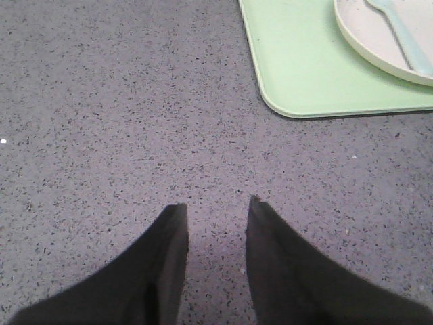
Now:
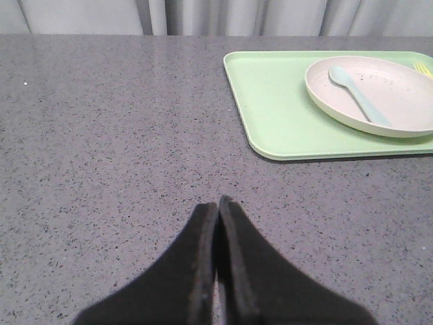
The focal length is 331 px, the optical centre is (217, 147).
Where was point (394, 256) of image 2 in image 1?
[417, 239]
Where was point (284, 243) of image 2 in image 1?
[296, 224]
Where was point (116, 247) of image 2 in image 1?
[109, 230]
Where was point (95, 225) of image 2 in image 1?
[83, 203]
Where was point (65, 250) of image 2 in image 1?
[52, 233]
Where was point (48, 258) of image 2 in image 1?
[34, 243]
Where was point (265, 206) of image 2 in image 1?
[276, 178]
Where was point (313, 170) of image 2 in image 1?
[335, 129]
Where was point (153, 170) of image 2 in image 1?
[148, 131]
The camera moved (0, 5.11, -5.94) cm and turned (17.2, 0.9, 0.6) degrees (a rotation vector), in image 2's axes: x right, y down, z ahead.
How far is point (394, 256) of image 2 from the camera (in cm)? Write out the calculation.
Match in image 1: (417, 239)
Lens distortion: small
Corrected for the turn = (417, 239) rotated by (-17.2, -0.9, -0.6) degrees = (439, 356)
Shift in y = 356 − 256 = 100 px
Pixels from centre = 356 − 147 = 209 px
Depth = (focal length × move down − pixels from centre × move ahead) / shift = (331 × 5.11 − 209 × (-5.94)) / 100 = (1691.41 − (-1241.46)) / 100 = 2932.87 / 100 = 29.3 cm
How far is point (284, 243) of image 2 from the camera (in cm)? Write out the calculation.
Match in image 1: (296, 224)
Lens distortion: small
Corrected for the turn = (296, 224) rotated by (-17.2, -0.9, -0.6) degrees = (302, 339)
Shift in y = 339 − 243 = 96 px
Pixels from centre = 339 − 147 = 192 px
Depth = (focal length × move down − pixels from centre × move ahead) / shift = (331 × 5.11 − 192 × (-5.94)) / 96 = (1691.41 − (-1140.48)) / 96 = 2831.89 / 96 = 29.5 cm
